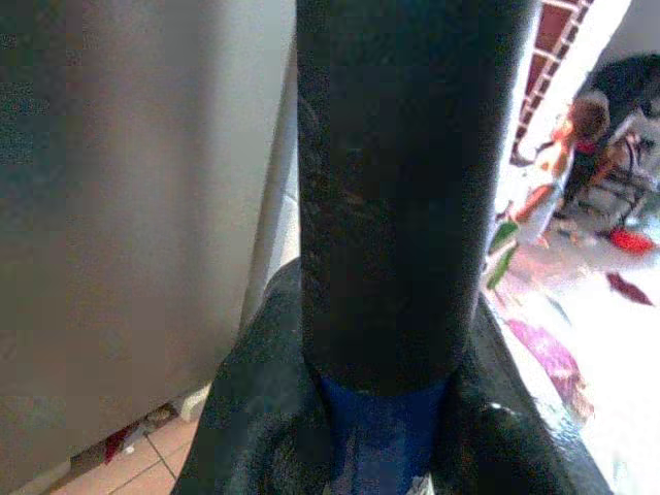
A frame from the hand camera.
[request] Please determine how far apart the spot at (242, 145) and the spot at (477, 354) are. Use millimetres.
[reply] I get 623 mm.
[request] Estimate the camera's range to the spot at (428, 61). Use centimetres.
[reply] Close to 5.2 cm.
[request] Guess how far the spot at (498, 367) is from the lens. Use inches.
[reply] The camera is 2.4 in from the spot at (498, 367).
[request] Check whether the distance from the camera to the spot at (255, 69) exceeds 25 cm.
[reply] Yes.
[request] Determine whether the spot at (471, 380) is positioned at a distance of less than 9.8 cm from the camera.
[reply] Yes.
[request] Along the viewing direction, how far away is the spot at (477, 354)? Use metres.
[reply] Close to 0.064 m.
